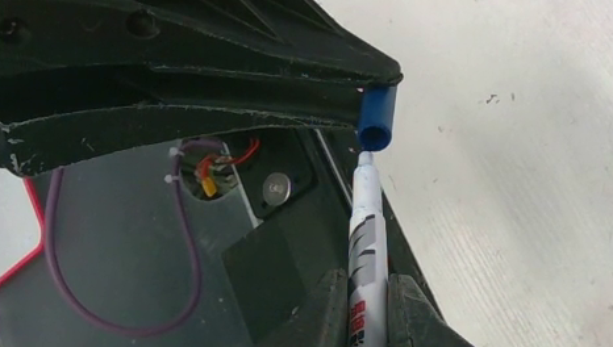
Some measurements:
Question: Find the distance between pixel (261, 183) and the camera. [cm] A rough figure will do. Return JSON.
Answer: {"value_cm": 52}

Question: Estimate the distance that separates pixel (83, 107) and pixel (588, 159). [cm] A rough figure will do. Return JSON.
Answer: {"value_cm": 31}

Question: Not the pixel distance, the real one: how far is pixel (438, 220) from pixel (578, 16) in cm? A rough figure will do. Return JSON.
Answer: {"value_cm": 17}

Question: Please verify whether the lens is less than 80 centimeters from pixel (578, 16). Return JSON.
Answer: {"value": true}

